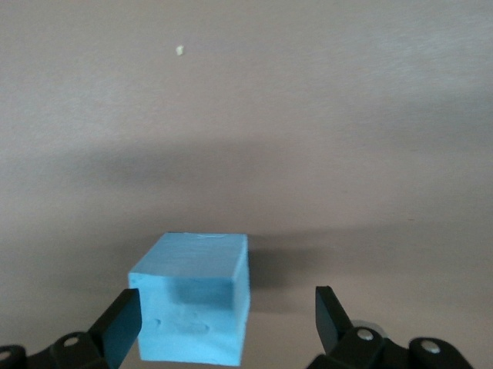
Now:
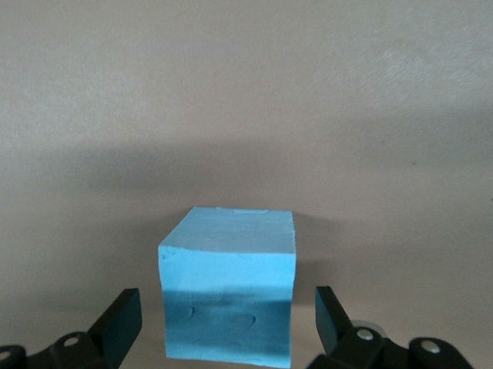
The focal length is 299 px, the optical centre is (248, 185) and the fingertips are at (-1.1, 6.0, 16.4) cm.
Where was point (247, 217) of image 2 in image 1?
[207, 241]
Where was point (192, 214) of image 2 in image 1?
[163, 240]
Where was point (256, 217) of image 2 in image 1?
[214, 241]
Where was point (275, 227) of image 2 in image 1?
[228, 250]
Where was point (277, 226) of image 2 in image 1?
[230, 249]
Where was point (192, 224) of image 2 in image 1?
[160, 250]
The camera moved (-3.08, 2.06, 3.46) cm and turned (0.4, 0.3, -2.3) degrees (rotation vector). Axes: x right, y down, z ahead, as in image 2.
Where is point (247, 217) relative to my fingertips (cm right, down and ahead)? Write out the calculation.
Same point in image 1: (207, 241)
Lens distortion: small
With the camera's turn undone = (207, 241) rotated by (-0.4, -0.3, 2.3) degrees = (203, 241)
Parallax in x = 203 - 247 = -44 px
Pixels from centre = 203 - 248 = -45 px
Depth = (focal length * move right - pixels from centre * move ahead) / parallax = (299 * (-3.08) - (-45) * 3.46) / (-44) = (-920.92 - (-155.7)) / (-44) = -765.22 / (-44) = 17.4 cm
Right of the camera = (x - centre x) * depth / focal length = (247 - 248) * 17.4 / 299 = -0.1 cm
Down from the camera = (y - centre y) * depth / focal length = (217 - 185) * 17.4 / 299 = 1.9 cm
From the fingertips = (right, down, depth) - fingertips = (-0.1, 1.9, 17.4) - (-1.1, 6.0, 16.4) = (1.0, -4.1, 1.0) cm
Between the fingers? no
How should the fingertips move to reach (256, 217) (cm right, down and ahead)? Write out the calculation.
Same point in image 1: (214, 241)
Lens distortion: small
With the camera's turn undone = (214, 241) rotated by (-0.4, -0.3, 2.3) degrees = (210, 242)
Parallax in x = 210 - 256 = -46 px
Pixels from centre = 210 - 248 = -38 px
Depth = (focal length * move right - pixels from centre * move ahead) / parallax = (299 * (-3.08) - (-38) * 3.46) / (-46) = (-920.92 - (-131.48)) / (-46) = -789.44 / (-46) = 17.2 cm
Right of the camera = (x - centre x) * depth / focal length = (256 - 248) * 17.2 / 299 = 0.5 cm
Down from the camera = (y - centre y) * depth / focal length = (217 - 185) * 17.2 / 299 = 1.8 cm
From the fingertips = (right, down, depth) - fingertips = (0.5, 1.8, 17.2) - (-1.1, 6.0, 16.4) = (1.6, -4.2, 0.8) cm
Between the fingers? no
